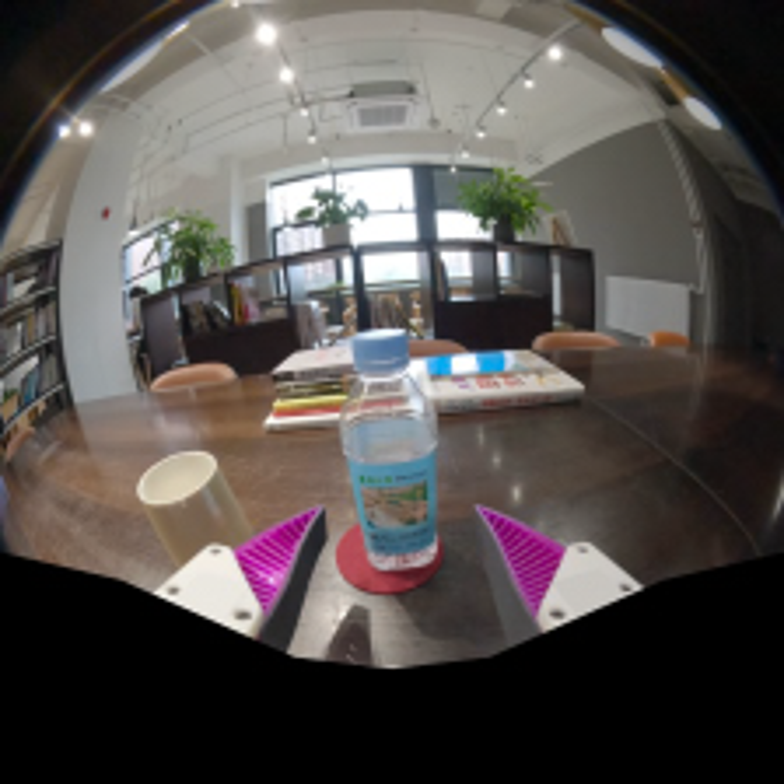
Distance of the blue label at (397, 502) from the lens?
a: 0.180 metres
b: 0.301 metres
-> a
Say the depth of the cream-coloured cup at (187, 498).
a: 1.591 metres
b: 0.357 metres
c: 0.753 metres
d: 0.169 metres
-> d
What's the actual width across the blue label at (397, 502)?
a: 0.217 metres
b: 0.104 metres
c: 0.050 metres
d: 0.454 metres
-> c
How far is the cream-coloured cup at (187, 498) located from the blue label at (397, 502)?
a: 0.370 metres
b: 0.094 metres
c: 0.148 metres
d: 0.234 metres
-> c
